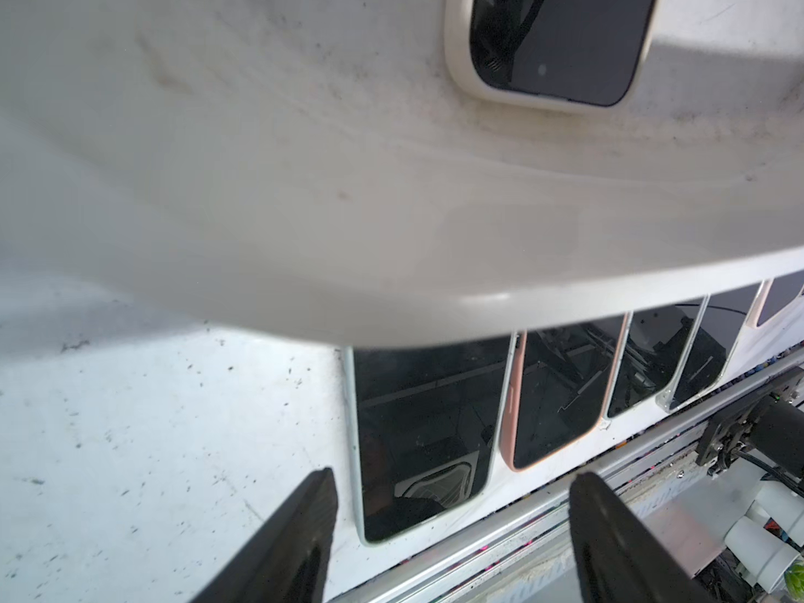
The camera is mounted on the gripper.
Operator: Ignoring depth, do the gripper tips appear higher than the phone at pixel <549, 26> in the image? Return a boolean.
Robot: false
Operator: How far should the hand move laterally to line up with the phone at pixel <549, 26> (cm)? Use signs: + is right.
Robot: 2.9
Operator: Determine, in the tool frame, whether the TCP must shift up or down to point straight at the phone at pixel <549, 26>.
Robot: up
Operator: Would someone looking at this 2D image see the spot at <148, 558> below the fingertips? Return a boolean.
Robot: true
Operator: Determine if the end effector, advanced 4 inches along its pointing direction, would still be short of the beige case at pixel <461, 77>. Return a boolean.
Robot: false
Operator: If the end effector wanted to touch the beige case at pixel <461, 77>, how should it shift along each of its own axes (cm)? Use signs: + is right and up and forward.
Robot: (0.1, 9.0, 6.3)
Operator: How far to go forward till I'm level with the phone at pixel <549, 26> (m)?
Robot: 0.075
